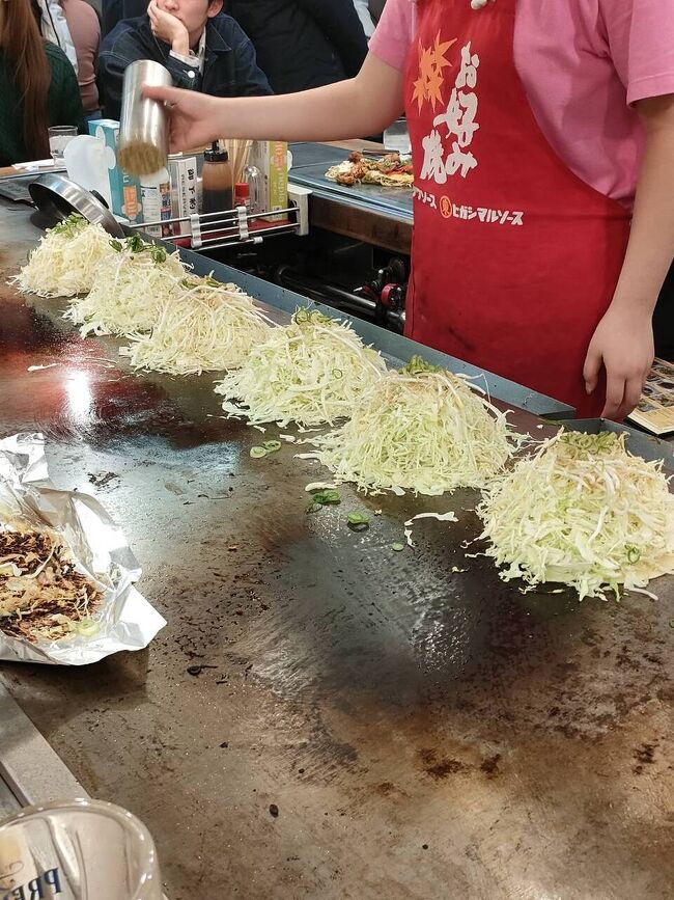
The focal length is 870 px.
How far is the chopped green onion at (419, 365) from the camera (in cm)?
225.0
